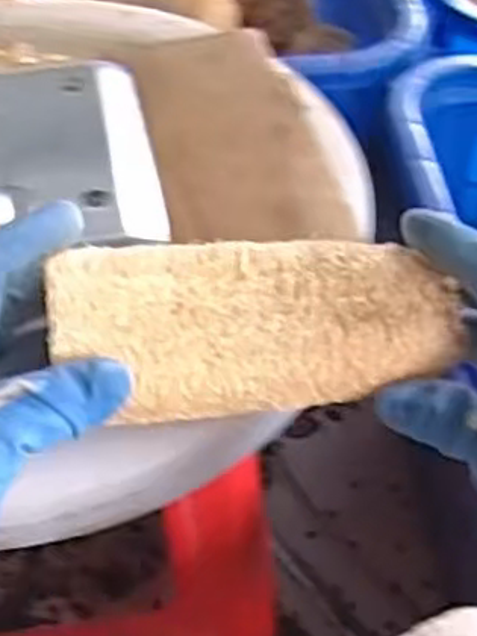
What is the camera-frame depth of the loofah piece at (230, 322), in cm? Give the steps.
Edge pixels: (46, 338), (464, 322)
Physical size across the view ≈ 16.7 cm
Apparent size = √((464 − 46)² + (338 − 322)²) = 418 px
Focal length ≈ 1010 px
Distance = focal length × physical size / apparent size = 1010 × 16.7 / 418 = 40.4 cm
